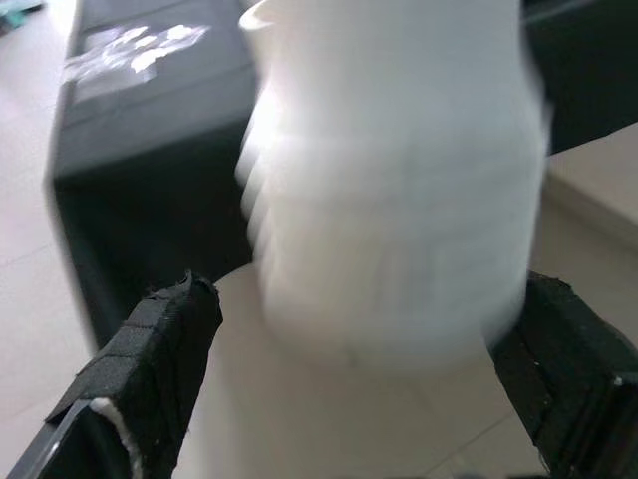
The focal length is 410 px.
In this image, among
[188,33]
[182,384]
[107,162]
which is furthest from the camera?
[188,33]

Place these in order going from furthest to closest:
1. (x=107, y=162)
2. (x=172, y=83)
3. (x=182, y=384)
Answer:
(x=172, y=83) > (x=107, y=162) > (x=182, y=384)

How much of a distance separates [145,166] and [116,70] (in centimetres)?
14.2

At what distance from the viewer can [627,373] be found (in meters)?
0.06

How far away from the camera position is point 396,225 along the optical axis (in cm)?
6.5

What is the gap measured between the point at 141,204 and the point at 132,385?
228 millimetres

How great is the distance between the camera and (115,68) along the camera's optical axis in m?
0.34

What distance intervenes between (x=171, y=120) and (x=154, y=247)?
0.09m

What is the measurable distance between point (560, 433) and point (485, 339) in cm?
1.9

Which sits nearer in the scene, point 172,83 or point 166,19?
point 172,83

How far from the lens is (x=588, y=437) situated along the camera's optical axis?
6.4cm

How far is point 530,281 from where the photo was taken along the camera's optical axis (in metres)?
0.08

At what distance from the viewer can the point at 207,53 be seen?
1.083 ft

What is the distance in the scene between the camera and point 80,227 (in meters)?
0.26

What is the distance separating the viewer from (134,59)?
35.1cm

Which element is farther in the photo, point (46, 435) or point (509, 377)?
point (509, 377)

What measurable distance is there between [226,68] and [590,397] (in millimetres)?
309

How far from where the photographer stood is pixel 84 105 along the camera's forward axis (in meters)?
0.31

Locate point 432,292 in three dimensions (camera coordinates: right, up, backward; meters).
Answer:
(0.021, -0.010, -0.073)

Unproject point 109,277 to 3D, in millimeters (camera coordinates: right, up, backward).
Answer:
(-135, -24, -262)

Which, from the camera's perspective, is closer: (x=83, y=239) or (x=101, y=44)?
(x=83, y=239)

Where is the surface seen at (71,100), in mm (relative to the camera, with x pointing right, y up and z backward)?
(-195, 111, -320)
